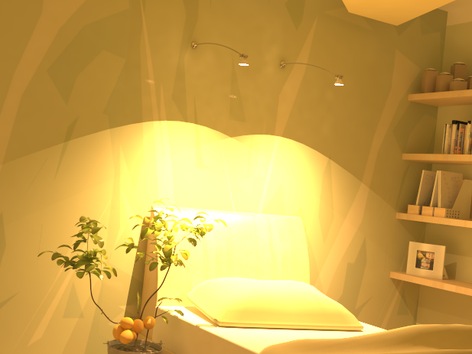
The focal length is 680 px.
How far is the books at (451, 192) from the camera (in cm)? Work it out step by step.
Edges: (451, 172), (446, 209)
Actual span ≈ 24.0 cm
Span in the image = √((451 - 446)² + (209 - 172)²) = 37 px
Depth = focal length × actual span / span in the image = 680 × 24.0 / 37 = 441.1 cm
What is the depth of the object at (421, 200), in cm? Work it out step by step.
Edges: (423, 183), (423, 215)
Actual span ≈ 21.2 cm
Span in the image = 215 - 183 = 32 px
Depth = focal length × actual span / span in the image = 680 × 21.2 / 32 = 450.5 cm
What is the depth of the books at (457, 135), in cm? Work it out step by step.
Edges: (459, 121), (454, 154)
Actual span ≈ 21.4 cm
Span in the image = √((459 - 454)² + (154 - 121)²) = 33 px
Depth = focal length × actual span / span in the image = 680 × 21.4 / 33 = 441.0 cm
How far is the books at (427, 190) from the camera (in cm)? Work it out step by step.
Edges: (430, 170), (422, 205)
Actual span ≈ 24.1 cm
Span in the image = √((430 - 422)² + (205 - 170)²) = 36 px
Depth = focal length × actual span / span in the image = 680 × 24.1 / 36 = 455.2 cm
